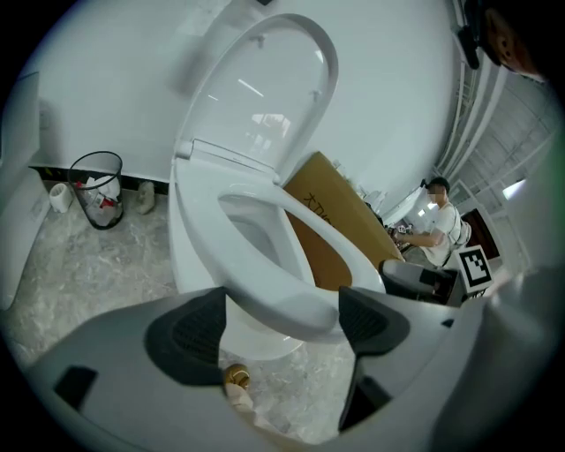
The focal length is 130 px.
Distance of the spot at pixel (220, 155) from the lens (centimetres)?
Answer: The camera is separated from the spot at pixel (220, 155) by 33.4 cm.
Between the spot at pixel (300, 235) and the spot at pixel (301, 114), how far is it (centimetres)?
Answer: As the crow flies, the spot at pixel (301, 114) to the spot at pixel (300, 235) is 62.8 cm.
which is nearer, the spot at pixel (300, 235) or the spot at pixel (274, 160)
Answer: When the spot at pixel (300, 235) and the spot at pixel (274, 160) are compared by distance to the camera, the closer is the spot at pixel (274, 160).
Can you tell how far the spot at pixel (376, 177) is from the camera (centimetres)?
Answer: The picture puts the spot at pixel (376, 177) at a depth of 136.5 cm.
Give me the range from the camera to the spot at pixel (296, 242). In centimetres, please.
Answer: The camera is separated from the spot at pixel (296, 242) by 39.2 cm.
